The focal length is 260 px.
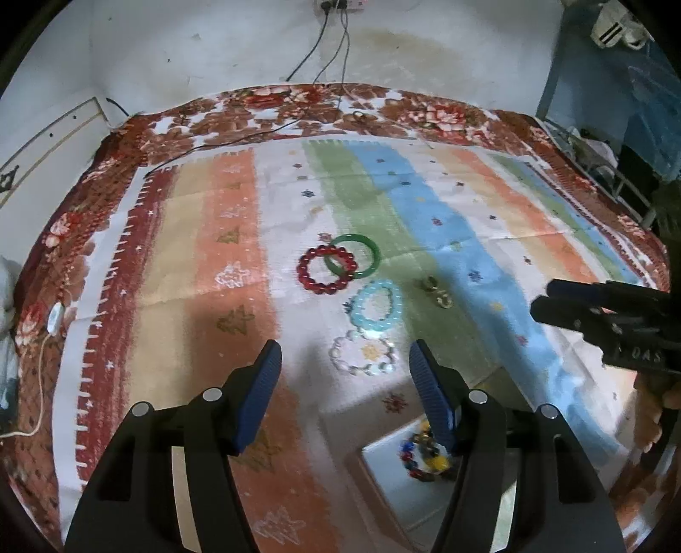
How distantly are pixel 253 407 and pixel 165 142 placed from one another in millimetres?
801

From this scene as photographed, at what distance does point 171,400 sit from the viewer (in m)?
0.193

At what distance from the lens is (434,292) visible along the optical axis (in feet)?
1.049

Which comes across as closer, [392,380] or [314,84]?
[392,380]

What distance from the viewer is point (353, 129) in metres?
0.668

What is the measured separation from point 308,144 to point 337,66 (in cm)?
53.4

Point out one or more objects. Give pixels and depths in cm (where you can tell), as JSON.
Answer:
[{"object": "light blue bead bracelet", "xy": [377, 306]}, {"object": "floral quilt", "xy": [297, 106], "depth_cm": 72.3}, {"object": "green bangle", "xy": [355, 256]}, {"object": "striped cloth", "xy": [212, 255], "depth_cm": 31.9}, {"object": "clear white bead bracelet", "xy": [364, 355]}, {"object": "red bead bracelet", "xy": [325, 270]}]

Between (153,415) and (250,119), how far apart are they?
811 millimetres

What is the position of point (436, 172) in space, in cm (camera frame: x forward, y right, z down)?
(54.5, 21.2, -25.3)

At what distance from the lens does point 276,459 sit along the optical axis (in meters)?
0.174

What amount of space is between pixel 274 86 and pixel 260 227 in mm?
768

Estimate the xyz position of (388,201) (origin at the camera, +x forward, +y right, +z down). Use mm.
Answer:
(438, 77, -139)

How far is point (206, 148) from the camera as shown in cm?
53.1

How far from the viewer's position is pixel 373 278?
1.064 ft

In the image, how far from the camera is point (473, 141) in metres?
0.788

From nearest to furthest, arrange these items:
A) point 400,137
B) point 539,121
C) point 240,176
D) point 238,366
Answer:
point 238,366 → point 240,176 → point 400,137 → point 539,121

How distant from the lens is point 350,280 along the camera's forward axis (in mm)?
318

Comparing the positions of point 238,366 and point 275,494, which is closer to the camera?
point 275,494
